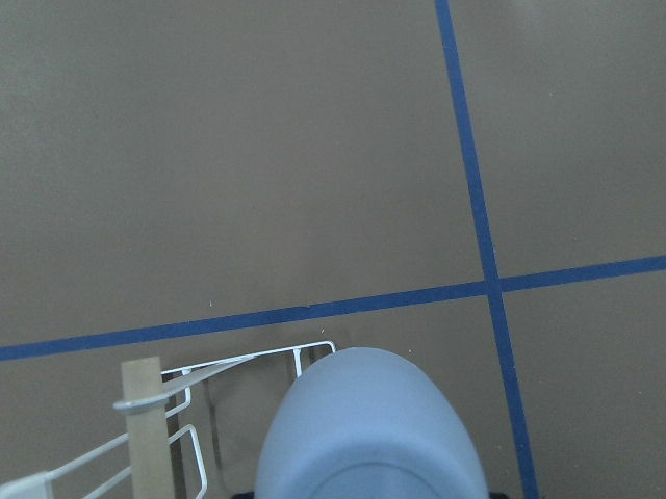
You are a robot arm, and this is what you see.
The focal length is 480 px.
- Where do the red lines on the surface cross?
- The lines are blue, not red.
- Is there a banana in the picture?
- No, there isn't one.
- What's the 3D distance the point seen at (142, 416) to the spot at pixel (317, 399) (meters)?
- Around 0.073 m.
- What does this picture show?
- A rounded light blue object and a white wire rack with a beige upright piece are seen in front of a grey-brown surface crossed by dark lines.
- Quick one: depth of the point seen at (142, 416) (meters)?
- Around 0.174 m.
